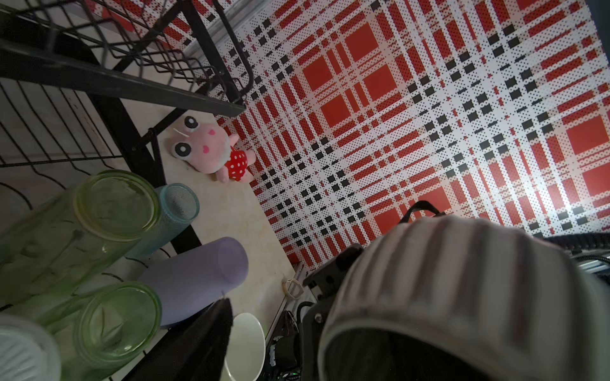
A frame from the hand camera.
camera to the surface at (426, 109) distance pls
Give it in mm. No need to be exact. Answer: 590 millimetres
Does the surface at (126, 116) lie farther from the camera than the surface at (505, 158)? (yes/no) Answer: no
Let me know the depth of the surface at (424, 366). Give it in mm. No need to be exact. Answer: 67 millimetres
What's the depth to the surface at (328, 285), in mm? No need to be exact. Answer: 191 millimetres
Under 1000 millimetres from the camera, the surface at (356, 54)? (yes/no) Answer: yes
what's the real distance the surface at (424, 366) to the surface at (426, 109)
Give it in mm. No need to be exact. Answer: 650 millimetres
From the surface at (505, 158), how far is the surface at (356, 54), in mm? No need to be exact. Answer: 483 millimetres
